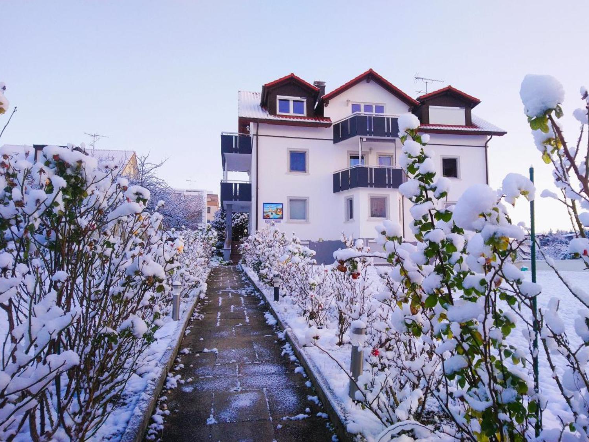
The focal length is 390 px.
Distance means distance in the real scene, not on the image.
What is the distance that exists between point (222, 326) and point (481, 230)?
5.85 metres

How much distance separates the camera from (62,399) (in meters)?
3.04

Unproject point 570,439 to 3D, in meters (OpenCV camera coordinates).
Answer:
(1.12, 0.89, 1.49)

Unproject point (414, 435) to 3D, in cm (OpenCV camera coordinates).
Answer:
(85, 151, 270)

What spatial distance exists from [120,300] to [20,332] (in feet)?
2.78

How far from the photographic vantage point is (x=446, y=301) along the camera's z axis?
2.04 meters

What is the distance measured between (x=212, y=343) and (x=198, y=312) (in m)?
2.44

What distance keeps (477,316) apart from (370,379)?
138 centimetres

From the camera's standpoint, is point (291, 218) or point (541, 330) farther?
point (291, 218)

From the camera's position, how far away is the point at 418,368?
2.70 m

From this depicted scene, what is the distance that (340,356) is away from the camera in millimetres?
4570

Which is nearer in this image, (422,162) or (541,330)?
(541,330)

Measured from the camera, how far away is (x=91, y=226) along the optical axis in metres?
2.98

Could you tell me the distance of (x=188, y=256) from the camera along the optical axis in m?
9.88

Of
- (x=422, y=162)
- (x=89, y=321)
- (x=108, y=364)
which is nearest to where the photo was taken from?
(x=422, y=162)

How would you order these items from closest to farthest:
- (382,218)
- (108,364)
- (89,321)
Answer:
(89,321), (108,364), (382,218)

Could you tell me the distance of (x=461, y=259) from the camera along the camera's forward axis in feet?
6.60

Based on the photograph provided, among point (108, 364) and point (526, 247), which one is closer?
point (526, 247)

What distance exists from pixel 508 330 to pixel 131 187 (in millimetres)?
3082

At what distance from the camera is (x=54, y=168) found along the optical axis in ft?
9.22

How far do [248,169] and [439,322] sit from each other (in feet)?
73.7

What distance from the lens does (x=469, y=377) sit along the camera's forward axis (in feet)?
6.57

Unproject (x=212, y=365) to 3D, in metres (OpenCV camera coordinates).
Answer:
(-0.98, 1.77, 4.92)
